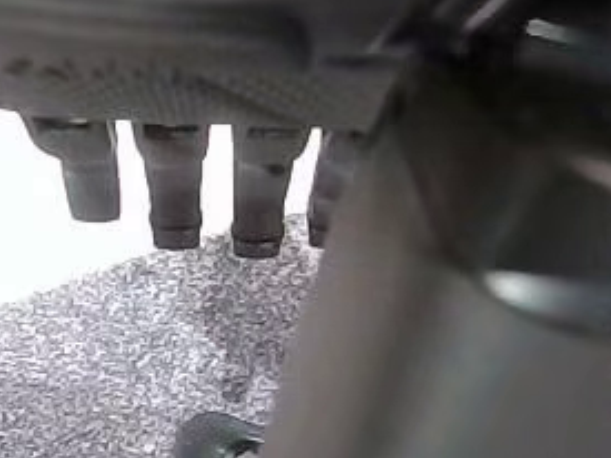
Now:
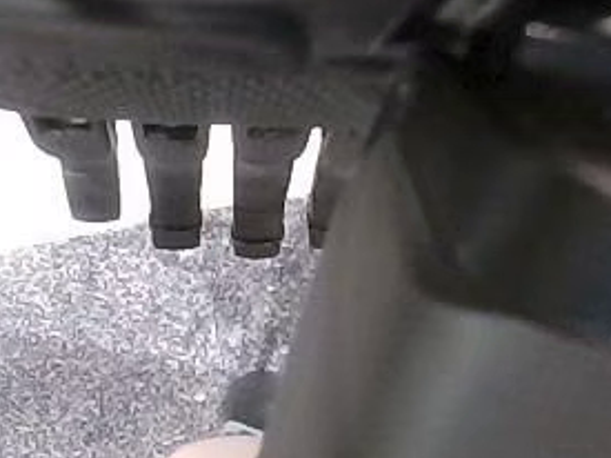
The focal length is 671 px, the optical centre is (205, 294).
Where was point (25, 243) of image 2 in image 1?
out of view
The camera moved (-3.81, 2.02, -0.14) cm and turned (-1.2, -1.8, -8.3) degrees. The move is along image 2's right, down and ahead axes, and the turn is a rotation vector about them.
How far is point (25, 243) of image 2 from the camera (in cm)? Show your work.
In image 1: out of view, so can't triangulate
Estimated depth ≈ 51.6 cm
